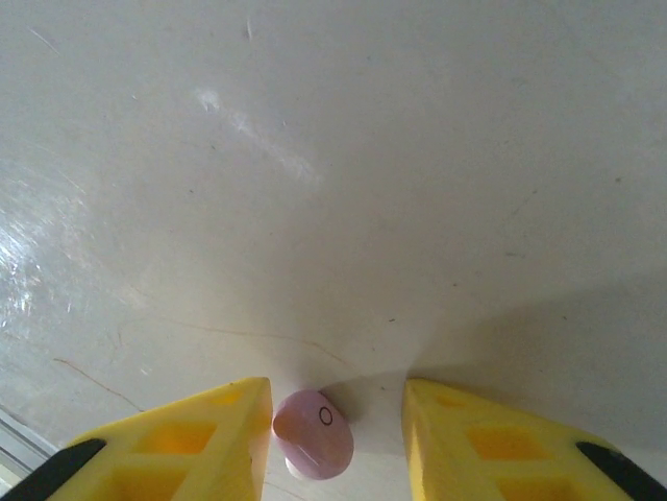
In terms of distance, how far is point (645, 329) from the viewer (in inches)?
2.62

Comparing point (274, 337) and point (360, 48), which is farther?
point (274, 337)

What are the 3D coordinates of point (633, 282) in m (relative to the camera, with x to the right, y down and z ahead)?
(0.048, 0.005, 0.064)

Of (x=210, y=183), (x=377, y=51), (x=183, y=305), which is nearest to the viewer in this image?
(x=377, y=51)

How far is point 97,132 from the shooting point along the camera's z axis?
0.280 feet

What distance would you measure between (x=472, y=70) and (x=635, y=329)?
5.0cm

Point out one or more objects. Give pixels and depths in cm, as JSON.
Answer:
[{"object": "loose bud", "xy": [314, 435], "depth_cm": 9.0}, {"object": "white table", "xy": [334, 158], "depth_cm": 7.1}]

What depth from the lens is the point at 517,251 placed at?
68mm

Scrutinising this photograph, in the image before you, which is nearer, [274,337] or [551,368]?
[551,368]

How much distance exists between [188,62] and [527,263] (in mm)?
68

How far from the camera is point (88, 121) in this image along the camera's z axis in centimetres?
8.5

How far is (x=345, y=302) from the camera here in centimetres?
8.5

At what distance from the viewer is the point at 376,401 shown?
9.5 cm

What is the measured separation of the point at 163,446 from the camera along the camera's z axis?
70 millimetres

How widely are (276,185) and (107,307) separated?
7.0cm

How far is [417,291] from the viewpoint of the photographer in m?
0.078

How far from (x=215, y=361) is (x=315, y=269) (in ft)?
0.149

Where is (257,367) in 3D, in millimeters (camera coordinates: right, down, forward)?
(-18, 30, 104)
